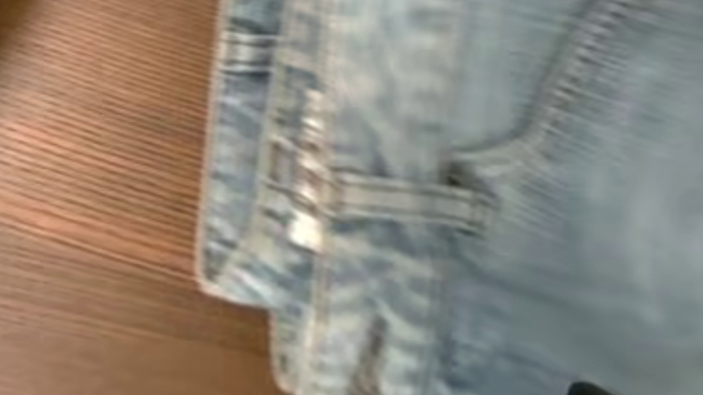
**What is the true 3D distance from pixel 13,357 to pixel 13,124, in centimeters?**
roughly 8.3 centimeters

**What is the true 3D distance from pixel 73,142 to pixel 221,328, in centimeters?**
roughly 8.5 centimeters

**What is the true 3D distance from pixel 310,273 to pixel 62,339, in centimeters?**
roughly 10.2 centimeters

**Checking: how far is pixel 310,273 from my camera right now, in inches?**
Looks like 6.5 inches.

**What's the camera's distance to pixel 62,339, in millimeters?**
Pixel 62,339 sits about 199 millimeters away.

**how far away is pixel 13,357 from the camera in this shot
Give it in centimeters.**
About 19.6 centimeters.

